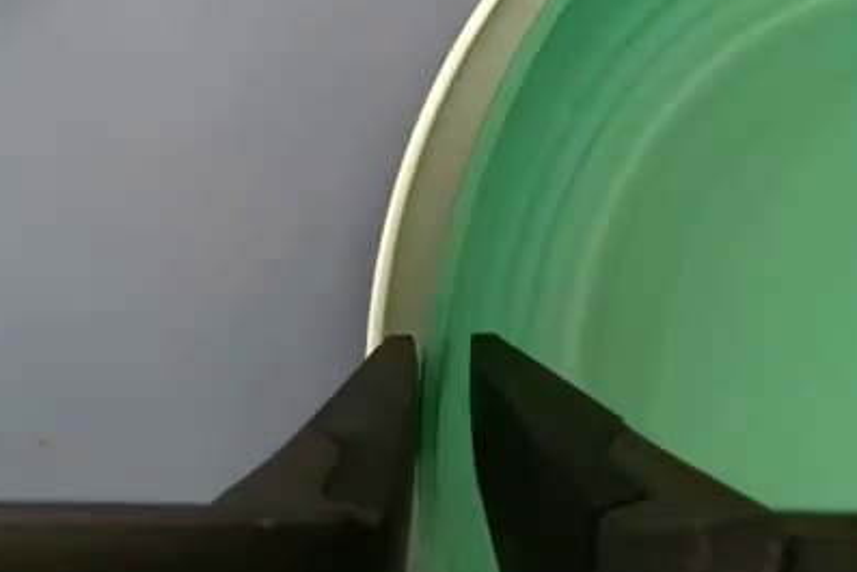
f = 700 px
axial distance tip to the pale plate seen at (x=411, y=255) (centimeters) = 1.7
